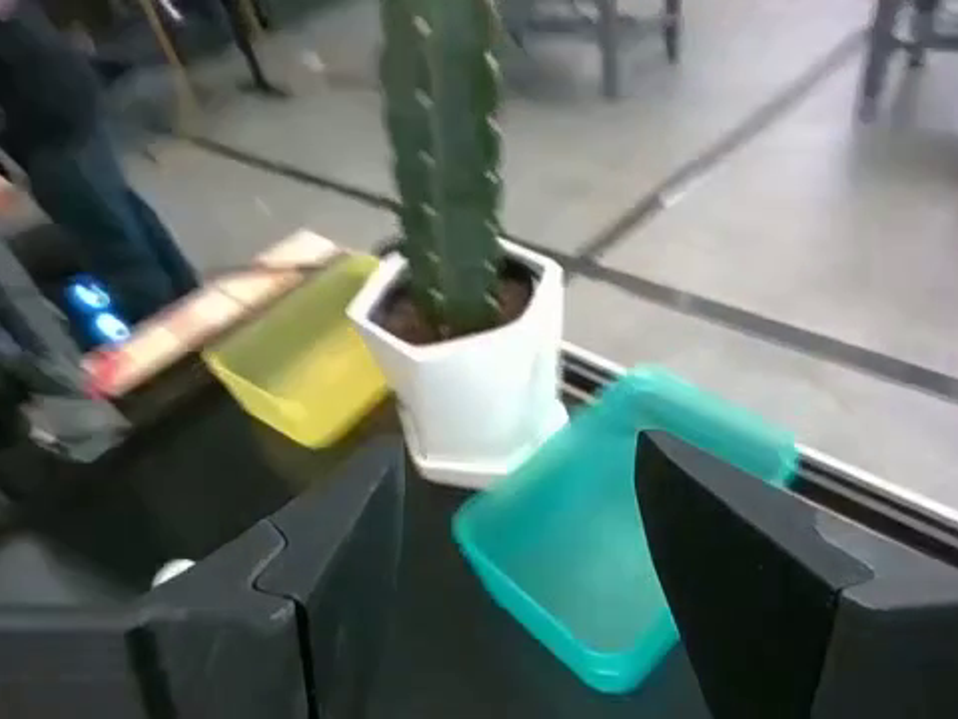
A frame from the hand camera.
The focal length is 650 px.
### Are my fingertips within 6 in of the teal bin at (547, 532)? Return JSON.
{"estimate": false}

